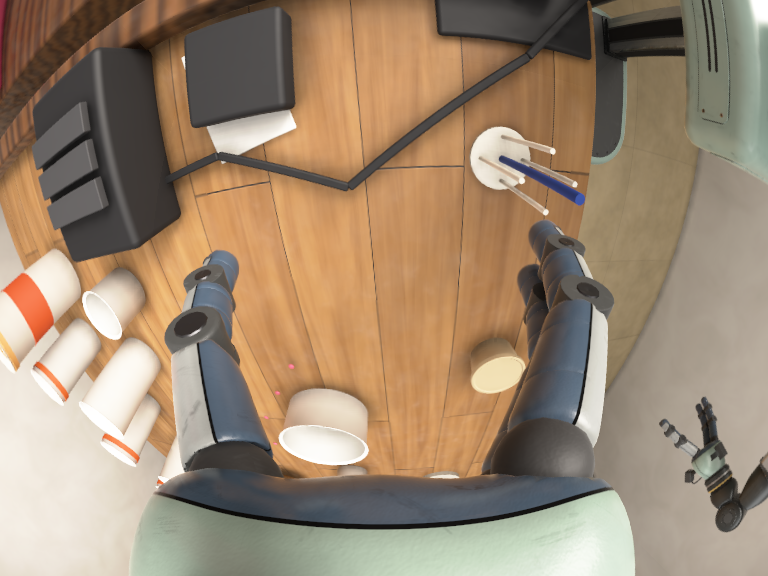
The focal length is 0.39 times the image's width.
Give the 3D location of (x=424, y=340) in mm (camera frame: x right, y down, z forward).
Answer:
(72, 94, 522)

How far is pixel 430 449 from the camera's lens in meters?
0.767

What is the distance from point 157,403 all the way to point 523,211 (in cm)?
107.7

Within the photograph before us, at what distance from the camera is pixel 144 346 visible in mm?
542

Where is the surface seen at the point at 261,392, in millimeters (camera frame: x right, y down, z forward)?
(-284, 242, 619)

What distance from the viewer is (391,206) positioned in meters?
0.389

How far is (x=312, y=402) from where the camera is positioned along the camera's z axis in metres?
0.564

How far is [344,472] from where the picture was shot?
2.649 ft

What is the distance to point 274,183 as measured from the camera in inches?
14.47

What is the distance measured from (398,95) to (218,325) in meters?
0.341

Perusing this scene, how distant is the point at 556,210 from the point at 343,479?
46.0 cm

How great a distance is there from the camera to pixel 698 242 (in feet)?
3.184

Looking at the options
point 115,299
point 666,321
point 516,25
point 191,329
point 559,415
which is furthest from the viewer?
point 666,321

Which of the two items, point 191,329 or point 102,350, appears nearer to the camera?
point 191,329

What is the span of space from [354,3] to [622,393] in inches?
103.45

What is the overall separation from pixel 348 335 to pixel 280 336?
12.8 cm

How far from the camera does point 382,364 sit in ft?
1.825

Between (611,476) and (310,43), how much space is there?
3.007 m

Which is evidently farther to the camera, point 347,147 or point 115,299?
point 115,299

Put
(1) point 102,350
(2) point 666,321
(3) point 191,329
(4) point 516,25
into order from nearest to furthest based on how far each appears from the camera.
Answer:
(3) point 191,329 → (4) point 516,25 → (1) point 102,350 → (2) point 666,321

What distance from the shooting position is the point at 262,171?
14.07 inches

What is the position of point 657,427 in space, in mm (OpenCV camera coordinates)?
(1831, 934, 1223)

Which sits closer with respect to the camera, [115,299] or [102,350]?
[115,299]
